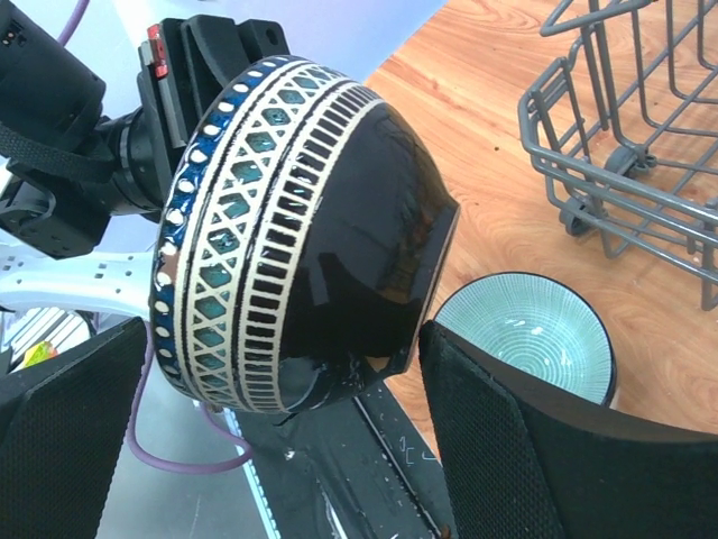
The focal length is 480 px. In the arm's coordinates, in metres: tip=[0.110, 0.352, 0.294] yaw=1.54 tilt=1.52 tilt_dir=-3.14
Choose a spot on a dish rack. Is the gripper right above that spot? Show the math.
Dish rack: pixel (650, 120)
Going straight down, the gripper lands at: (514, 495)
Gap right in the picture ~ 0.183 m
Gap up in the picture ~ 0.266 m
Picture right, in the arm's axes = (cos(yaw), sin(yaw)) = (cos(1.54), sin(1.54)) = (0.031, 1.000)
Picture up, in the arm's axes = (-sin(yaw), cos(yaw)) = (-1.000, 0.031)
Move = gap right * picture right + gap up * picture up = 0.183 * (0.031, 1.000) + 0.266 * (-1.000, 0.031) = (-0.260, 0.191) m
New position = tip + move = (0.110, 0.352) + (-0.260, 0.191) = (-0.150, 0.543) m
Length of the move = sqrt((-0.260)**2 + 0.191**2) = 0.323 m
Lined up (within 0.02 m)? 0.323 >= 0.02, so no
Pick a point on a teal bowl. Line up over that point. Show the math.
Teal bowl: pixel (524, 319)
Going straight down, the gripper lands at: (514, 495)
Gap right in the picture ~ 0.046 m
Gap up in the picture ~ 0.095 m
Picture right, in the arm's axes = (cos(yaw), sin(yaw)) = (cos(1.54), sin(1.54)) = (0.031, 1.000)
Picture up, in the arm's axes = (-sin(yaw), cos(yaw)) = (-1.000, 0.031)
Move = gap right * picture right + gap up * picture up = 0.046 * (0.031, 1.000) + 0.095 * (-1.000, 0.031) = (-0.094, 0.049) m
New position = tip + move = (0.110, 0.352) + (-0.094, 0.049) = (0.016, 0.401) m
Length of the move = sqrt((-0.094)**2 + 0.049**2) = 0.106 m
Already lined up (within 0.02 m)? 0.106 >= 0.02, so no
